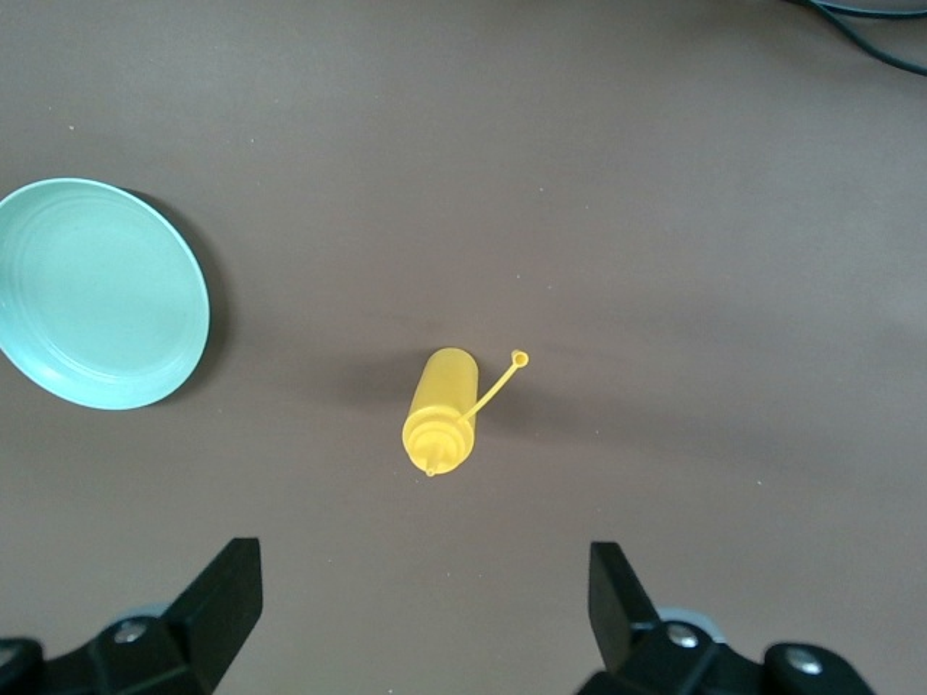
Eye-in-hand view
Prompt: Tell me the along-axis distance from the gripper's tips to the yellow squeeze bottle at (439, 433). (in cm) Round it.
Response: 19

